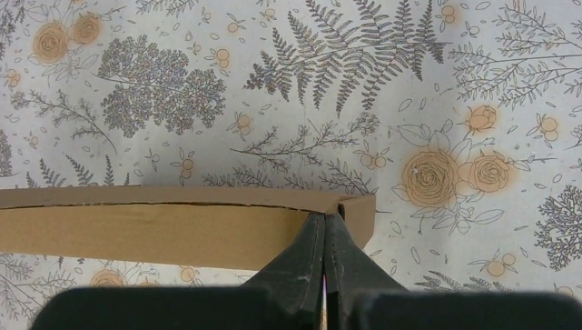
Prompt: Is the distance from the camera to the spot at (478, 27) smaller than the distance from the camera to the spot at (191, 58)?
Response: Yes

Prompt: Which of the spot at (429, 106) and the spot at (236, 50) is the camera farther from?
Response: The spot at (236, 50)

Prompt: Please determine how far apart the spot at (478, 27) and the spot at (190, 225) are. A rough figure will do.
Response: 24 cm

